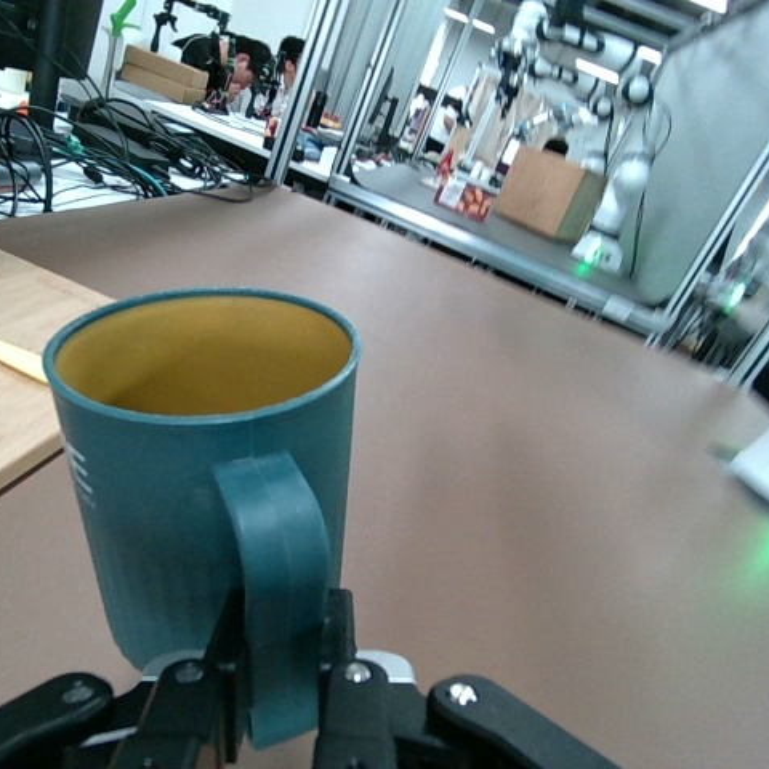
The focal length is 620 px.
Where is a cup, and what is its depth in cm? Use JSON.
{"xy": [205, 399], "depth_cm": 19.2}
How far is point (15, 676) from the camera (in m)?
0.25
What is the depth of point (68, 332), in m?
0.15
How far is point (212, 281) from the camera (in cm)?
74.9
